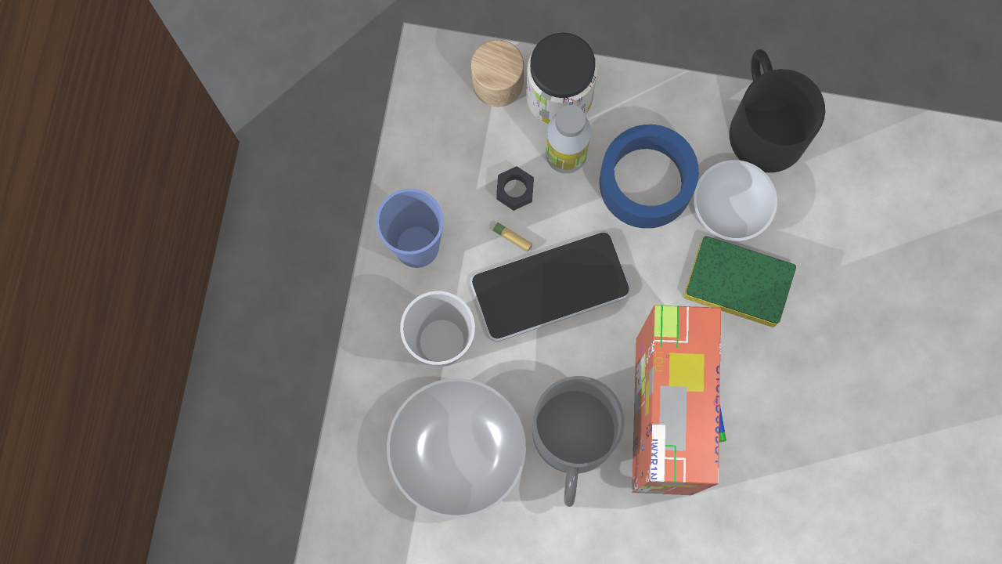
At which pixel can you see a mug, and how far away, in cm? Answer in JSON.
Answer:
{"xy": [776, 117], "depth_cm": 157.4}

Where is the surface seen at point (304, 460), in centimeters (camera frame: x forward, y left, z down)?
(218.3, 29.6, 26.9)

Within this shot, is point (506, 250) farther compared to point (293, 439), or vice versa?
point (293, 439)

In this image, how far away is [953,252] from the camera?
60.91 inches

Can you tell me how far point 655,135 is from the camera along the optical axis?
1.52m

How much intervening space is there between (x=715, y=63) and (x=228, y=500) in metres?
1.02

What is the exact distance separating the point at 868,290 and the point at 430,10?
1031mm

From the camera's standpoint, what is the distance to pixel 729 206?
5.101ft

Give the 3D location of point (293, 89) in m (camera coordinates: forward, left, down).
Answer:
(2.298, 0.329, -0.305)

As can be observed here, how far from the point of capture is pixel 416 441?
4.934 feet

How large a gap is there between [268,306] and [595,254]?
0.83 m

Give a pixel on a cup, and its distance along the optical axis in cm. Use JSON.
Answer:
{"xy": [411, 226], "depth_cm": 155.0}

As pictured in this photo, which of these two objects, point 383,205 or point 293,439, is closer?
point 383,205

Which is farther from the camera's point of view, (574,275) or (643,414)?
(574,275)

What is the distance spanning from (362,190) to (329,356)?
26.6 centimetres

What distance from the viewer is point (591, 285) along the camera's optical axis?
5.036 ft

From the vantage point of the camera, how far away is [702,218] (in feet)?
5.03

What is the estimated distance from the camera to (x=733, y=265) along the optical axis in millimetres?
1517

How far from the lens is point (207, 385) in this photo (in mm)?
2207
